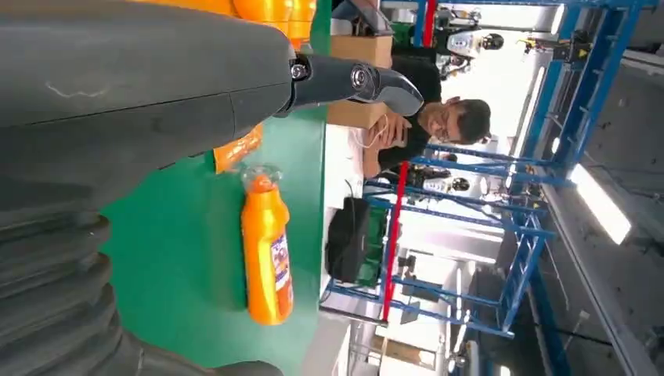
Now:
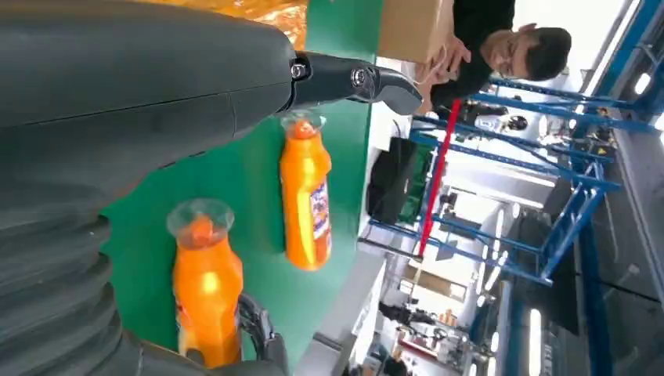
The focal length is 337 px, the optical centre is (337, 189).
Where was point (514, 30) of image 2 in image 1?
[443, 103]
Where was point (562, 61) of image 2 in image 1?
[486, 123]
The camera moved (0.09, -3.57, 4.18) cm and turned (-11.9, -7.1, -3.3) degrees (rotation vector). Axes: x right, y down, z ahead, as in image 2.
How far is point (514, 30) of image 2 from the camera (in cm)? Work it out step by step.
In image 1: (443, 103)
Lens distortion: small
With the camera's turn undone = (443, 103) rotated by (11.9, 7.1, 3.3) degrees = (510, 25)
Parallax in y = 25 - 30 = -5 px, too small to triangulate
Estimated depth ≈ 121.8 cm
